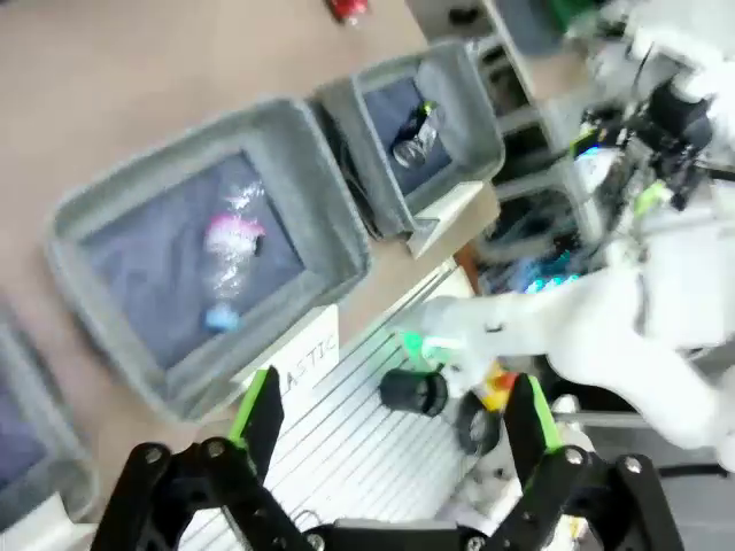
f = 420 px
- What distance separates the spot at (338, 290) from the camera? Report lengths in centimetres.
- About 46.5 cm from the camera.
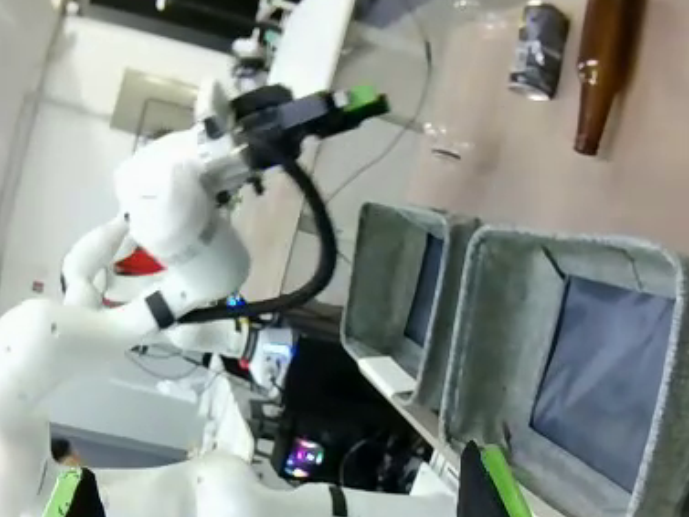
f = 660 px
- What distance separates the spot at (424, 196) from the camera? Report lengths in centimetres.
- About 105.4 cm from the camera.
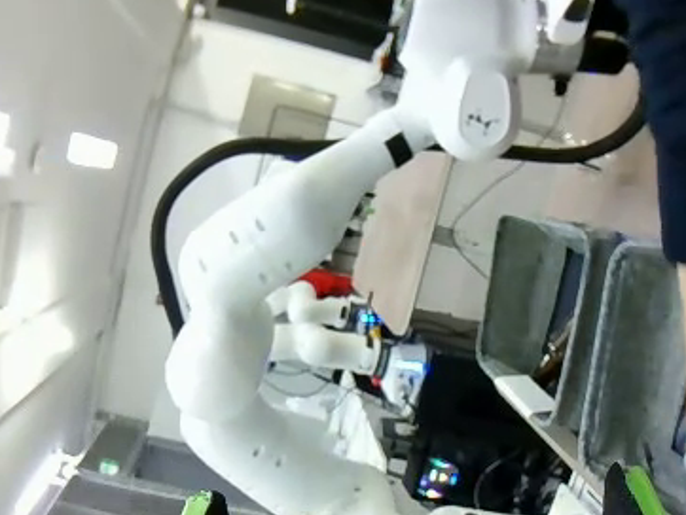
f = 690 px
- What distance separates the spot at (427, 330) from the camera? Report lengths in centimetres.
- About 217.4 cm from the camera.
